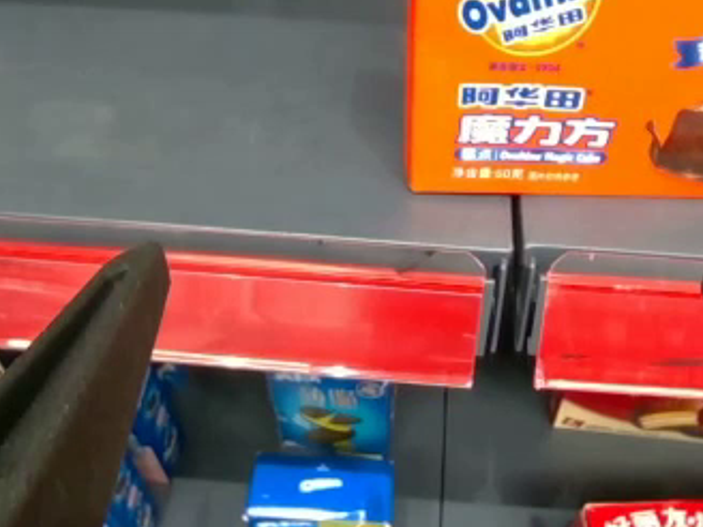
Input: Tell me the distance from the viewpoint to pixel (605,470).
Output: Maybe 0.590m.
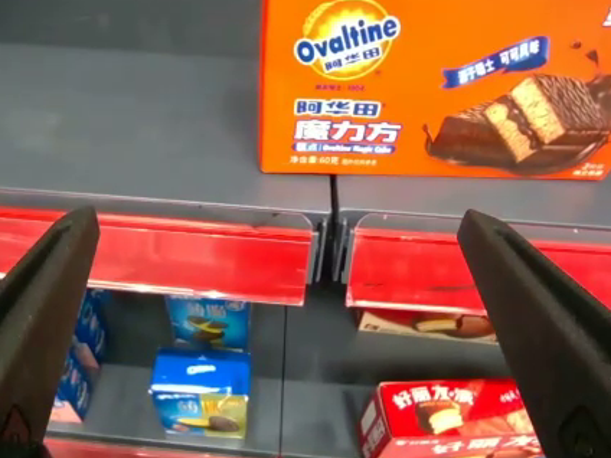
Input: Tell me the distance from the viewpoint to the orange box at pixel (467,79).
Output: Maybe 0.209m.
